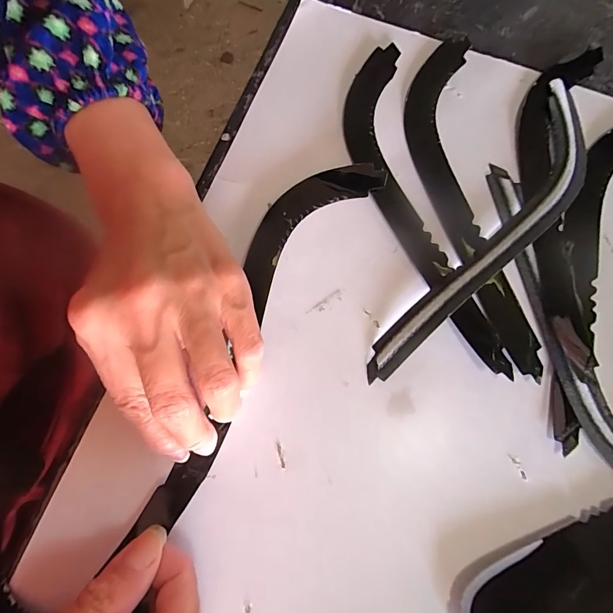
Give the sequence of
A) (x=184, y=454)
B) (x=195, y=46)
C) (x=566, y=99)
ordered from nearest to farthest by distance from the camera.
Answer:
(x=184, y=454) → (x=566, y=99) → (x=195, y=46)

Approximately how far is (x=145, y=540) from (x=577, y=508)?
0.21 m

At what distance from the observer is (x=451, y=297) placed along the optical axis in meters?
0.19

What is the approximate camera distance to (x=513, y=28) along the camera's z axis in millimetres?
230

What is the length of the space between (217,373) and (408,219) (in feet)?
0.45

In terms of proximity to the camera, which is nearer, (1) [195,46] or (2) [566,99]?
(2) [566,99]

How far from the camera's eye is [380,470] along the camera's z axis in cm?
18.6

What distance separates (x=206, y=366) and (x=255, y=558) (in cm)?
11.0

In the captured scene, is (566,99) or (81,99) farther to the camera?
(566,99)

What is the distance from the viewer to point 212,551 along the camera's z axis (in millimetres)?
181

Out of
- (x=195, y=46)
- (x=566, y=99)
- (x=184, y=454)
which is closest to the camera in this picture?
(x=184, y=454)

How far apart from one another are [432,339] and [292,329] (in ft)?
0.25

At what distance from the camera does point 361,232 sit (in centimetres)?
20.7

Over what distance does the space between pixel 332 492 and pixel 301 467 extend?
20 millimetres

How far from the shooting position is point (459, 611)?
167mm

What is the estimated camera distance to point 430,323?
18.6cm

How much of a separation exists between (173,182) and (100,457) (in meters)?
0.15

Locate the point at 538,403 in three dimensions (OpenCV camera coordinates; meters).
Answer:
(0.121, 0.050, 0.187)

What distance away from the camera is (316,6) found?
9.24 inches

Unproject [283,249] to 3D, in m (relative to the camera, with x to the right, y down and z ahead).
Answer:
(-0.013, -0.033, 0.206)

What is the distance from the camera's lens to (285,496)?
183mm

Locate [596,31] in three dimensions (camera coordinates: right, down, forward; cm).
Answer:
(18.3, -17.3, 22.7)

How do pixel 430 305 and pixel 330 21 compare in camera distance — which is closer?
pixel 430 305
